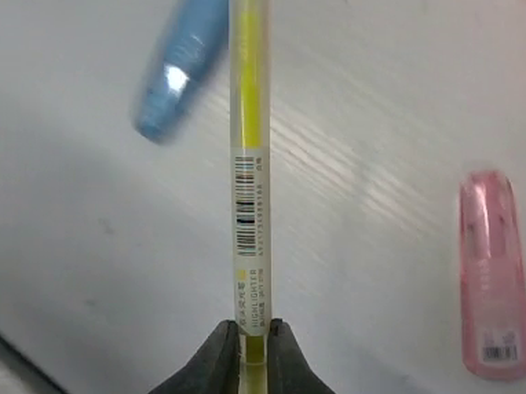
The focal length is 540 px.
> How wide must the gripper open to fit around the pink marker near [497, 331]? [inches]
1.0
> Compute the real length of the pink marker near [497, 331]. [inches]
3.4
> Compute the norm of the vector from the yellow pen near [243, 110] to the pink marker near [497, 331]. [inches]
5.8
